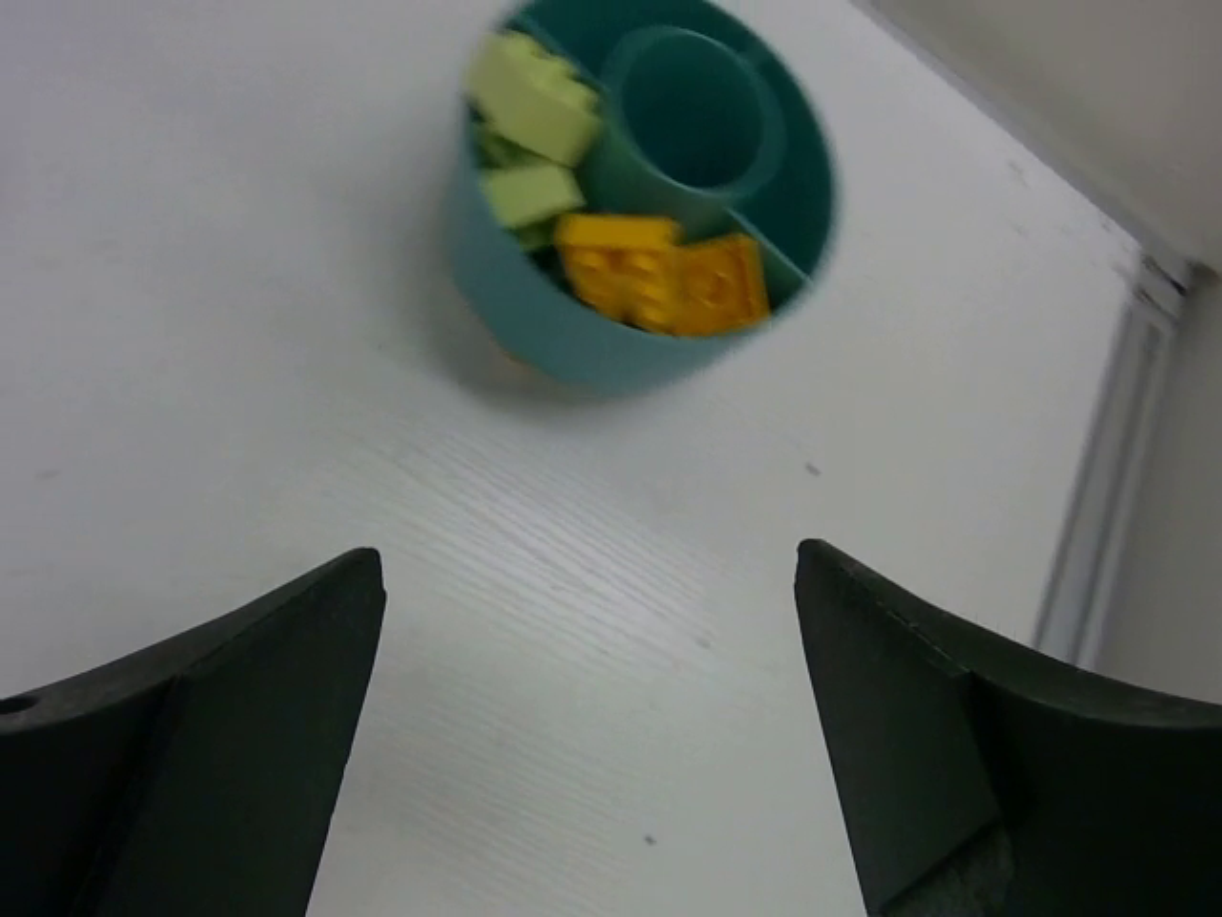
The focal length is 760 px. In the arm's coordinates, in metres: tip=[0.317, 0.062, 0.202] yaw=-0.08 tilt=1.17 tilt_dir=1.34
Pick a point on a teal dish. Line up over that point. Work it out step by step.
Teal dish: pixel (711, 142)
Spot straight below the gripper: (461, 622)
Gap right in the image: about 0.072 m
Gap up in the image: about 0.174 m
Image right, in the arm's axes = (cos(yaw), sin(yaw)) = (cos(-0.08), sin(-0.08)) = (0.997, -0.080)
Image up, in the arm's axes = (-sin(yaw), cos(yaw)) = (0.080, 0.997)
Move = gap right * image right + gap up * image up = 0.072 * (0.997, -0.080) + 0.174 * (0.080, 0.997) = (0.086, 0.168) m
Target = tip + move = (0.317, 0.062) + (0.086, 0.168) = (0.403, 0.230) m
Distance to move = sqrt(0.086^2 + 0.168^2) = 0.189 m
Lined up already (within 0.02 m)? 0.189 >= 0.02, so no
